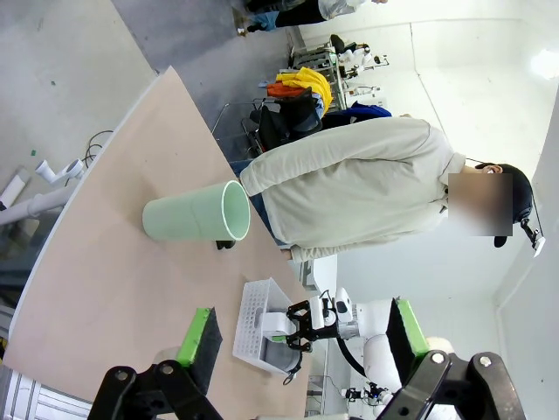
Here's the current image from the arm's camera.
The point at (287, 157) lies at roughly 89.6 cm from the camera.
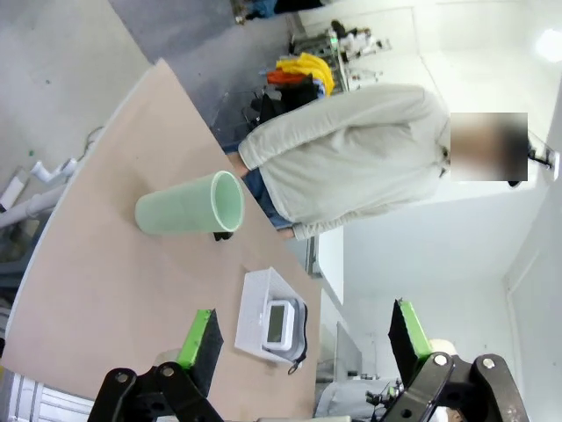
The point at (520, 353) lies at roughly 236.7 cm from the camera.
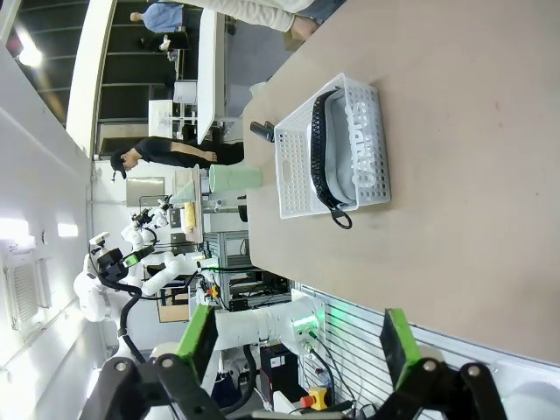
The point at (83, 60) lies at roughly 358.1 cm from the camera.
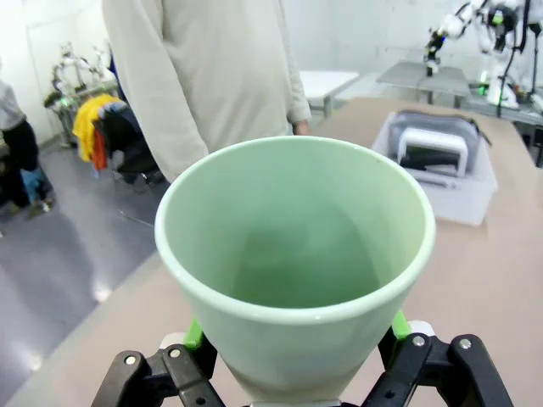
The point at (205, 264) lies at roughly 11.6 cm from the camera.
